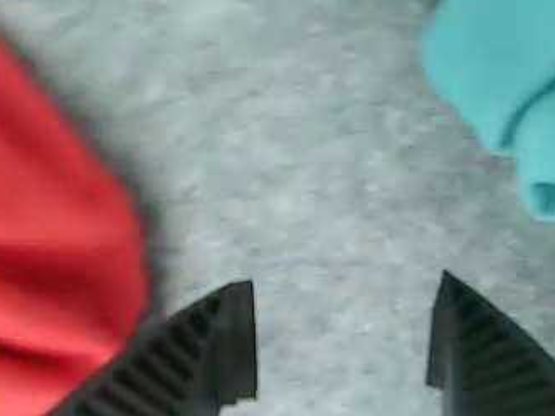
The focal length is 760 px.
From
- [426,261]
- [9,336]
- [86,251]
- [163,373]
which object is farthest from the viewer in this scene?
[426,261]

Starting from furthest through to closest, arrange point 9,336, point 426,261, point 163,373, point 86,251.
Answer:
point 426,261
point 86,251
point 9,336
point 163,373

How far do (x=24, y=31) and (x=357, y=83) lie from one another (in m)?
0.093

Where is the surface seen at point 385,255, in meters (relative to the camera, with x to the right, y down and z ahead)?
(0.032, 0.014, 0.224)

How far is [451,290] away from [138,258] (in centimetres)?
11.0

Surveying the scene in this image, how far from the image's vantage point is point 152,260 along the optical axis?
0.229m

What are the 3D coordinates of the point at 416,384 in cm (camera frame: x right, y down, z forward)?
(4.3, 5.5, 23.6)

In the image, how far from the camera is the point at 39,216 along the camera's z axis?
0.607 ft

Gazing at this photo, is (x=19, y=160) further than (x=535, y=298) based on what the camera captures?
No

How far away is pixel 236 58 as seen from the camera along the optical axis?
20.9 centimetres

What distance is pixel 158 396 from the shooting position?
10.3 cm

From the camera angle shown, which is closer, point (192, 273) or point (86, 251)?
point (86, 251)

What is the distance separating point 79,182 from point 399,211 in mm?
90

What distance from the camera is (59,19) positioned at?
208 millimetres

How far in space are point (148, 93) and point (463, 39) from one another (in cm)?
8.7

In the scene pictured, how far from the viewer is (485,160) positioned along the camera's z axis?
213 mm

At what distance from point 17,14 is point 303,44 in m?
0.079

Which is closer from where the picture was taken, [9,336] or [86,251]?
[9,336]

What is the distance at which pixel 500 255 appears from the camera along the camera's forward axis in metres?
0.222

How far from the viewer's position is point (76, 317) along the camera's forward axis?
0.185m

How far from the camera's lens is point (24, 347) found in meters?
0.179

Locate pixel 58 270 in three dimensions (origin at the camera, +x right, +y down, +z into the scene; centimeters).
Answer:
(-5.4, 1.5, 19.1)

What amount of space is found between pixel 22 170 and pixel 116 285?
0.138ft
